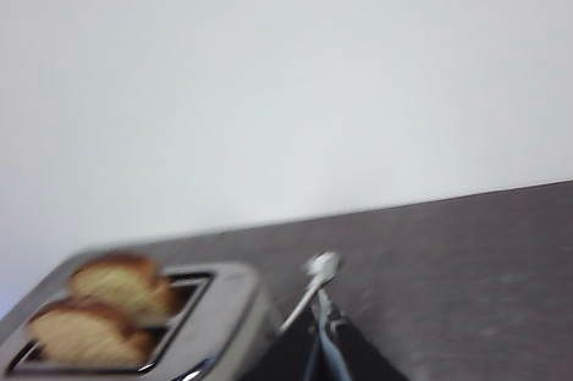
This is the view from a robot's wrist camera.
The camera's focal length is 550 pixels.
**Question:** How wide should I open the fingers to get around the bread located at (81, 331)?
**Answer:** Maybe 5.5 centimeters.

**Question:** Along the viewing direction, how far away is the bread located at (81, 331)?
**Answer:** About 44.5 centimeters.

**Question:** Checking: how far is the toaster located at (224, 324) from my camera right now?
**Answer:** It's about 43.1 centimeters away.

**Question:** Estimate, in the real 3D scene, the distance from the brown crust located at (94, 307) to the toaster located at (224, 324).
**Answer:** My estimate is 10.7 centimeters.

